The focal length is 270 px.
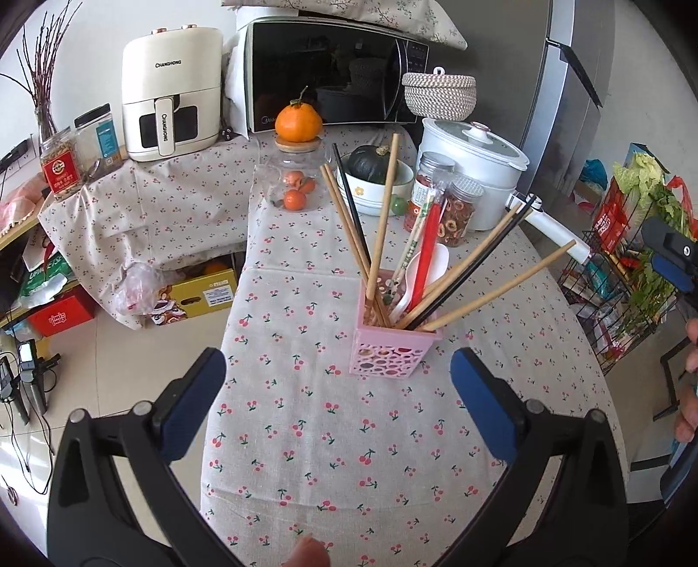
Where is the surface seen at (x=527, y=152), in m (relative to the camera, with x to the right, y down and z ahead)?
(0.509, -0.325, 0.528)

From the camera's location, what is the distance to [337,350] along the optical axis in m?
0.308

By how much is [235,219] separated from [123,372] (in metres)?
0.520

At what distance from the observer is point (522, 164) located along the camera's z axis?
366mm

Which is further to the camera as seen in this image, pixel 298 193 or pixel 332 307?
pixel 298 193

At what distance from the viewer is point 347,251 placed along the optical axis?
42.3cm

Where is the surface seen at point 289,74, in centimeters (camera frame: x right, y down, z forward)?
(-9.3, -39.2, 41.3)

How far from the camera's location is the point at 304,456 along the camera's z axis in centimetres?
21.7

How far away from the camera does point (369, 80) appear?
19.73 inches

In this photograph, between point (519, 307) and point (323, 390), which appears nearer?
point (323, 390)

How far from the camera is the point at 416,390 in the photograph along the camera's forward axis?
27.6cm

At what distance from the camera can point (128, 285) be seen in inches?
17.46

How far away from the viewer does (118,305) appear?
0.424 metres

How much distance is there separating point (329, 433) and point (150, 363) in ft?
1.891

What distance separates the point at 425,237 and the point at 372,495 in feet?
0.826

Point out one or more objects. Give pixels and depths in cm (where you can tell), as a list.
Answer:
- white spoon [438, 263]: 24.1 cm
- red-labelled jar [59, 163]
- air fryer [171, 94]: 35.8 cm
- blue-labelled jar [99, 139]
- microwave [332, 72]: 45.1 cm
- counter [392, 436]: 23.7 cm

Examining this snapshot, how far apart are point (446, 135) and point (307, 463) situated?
20.06 inches

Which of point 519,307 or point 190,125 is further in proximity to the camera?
point 190,125
